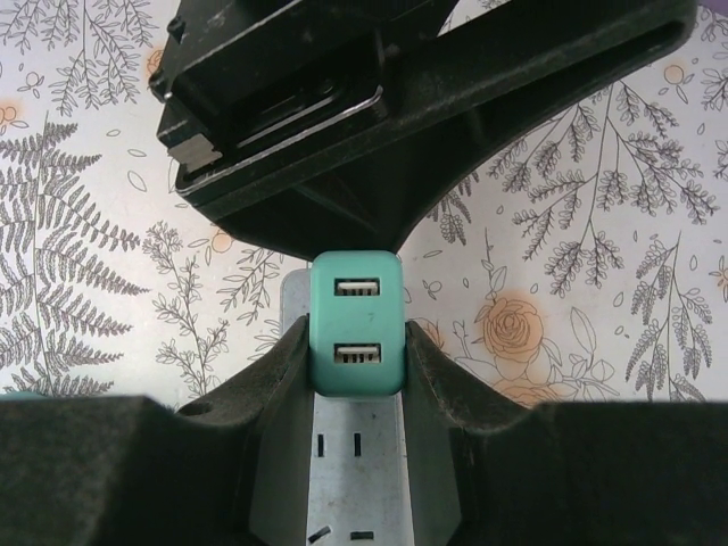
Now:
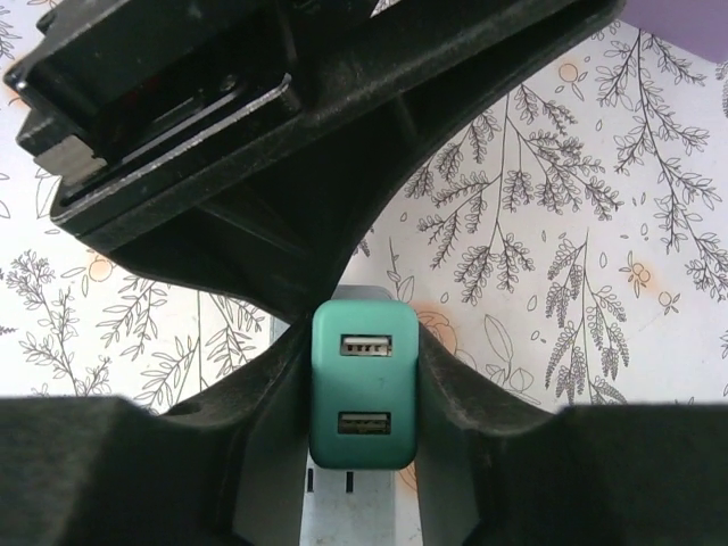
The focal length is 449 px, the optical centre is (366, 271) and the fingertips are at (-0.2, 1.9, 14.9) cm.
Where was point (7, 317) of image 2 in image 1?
[142, 279]
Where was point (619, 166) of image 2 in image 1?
[718, 171]
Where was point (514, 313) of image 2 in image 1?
[600, 308]
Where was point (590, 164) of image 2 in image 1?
[689, 168]
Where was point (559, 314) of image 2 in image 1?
[644, 312]
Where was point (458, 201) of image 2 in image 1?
[554, 198]
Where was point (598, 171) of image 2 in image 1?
[696, 175]
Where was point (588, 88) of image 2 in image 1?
[693, 90]
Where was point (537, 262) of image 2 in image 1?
[626, 260]
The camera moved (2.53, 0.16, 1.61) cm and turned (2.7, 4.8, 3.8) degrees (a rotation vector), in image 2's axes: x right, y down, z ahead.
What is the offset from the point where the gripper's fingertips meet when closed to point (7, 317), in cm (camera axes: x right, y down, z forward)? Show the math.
Same point in image 1: (142, 279)
Lens distortion: small
Corrected for the turn = (142, 279) rotated by (-2.7, -4.8, -3.8) degrees = (94, 318)
Shift in x = 94 - 7 = 87 px
Pixels from centre = 94 - 366 = -272 px
Depth = (focal length * move right - pixels from centre * move ahead) / shift = (449 * 2.53 - (-272) * 1.61) / 87 = (1135.97 - (-437.92)) / 87 = 1573.89 / 87 = 18.1 cm
Right of the camera ≈ -14.6 cm
Down from the camera ≈ 1.9 cm
Offset = (right, down, depth) - fingertips = (-14.6, 1.9, 18.1) - (-0.2, 1.9, 14.9) = (-14.4, 0.0, 3.2) cm
Would the fingertips close on that exact spot? no
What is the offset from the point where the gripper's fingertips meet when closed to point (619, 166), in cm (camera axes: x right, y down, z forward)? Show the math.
Same point in image 1: (718, 171)
Lens distortion: small
Corrected for the turn = (718, 171) rotated by (-2.7, -4.8, -3.8) degrees = (652, 178)
Shift in x = 652 - 619 = 33 px
Pixels from centre = 652 - 366 = 286 px
Depth = (focal length * move right - pixels from centre * move ahead) / shift = (449 * 2.53 - 286 * 1.61) / 33 = (1135.97 - 460.46) / 33 = 675.51 / 33 = 20.5 cm
Right of the camera = (x - centre x) * depth / focal length = (619 - 366) * 20.5 / 449 = 11.6 cm
Down from the camera = (y - centre y) * depth / focal length = (166 - 271) * 20.5 / 449 = -4.8 cm
Offset = (right, down, depth) - fingertips = (11.6, -4.8, 20.5) - (-0.2, 1.9, 14.9) = (11.8, -6.7, 5.6) cm
Would the fingertips close on that exact spot? no
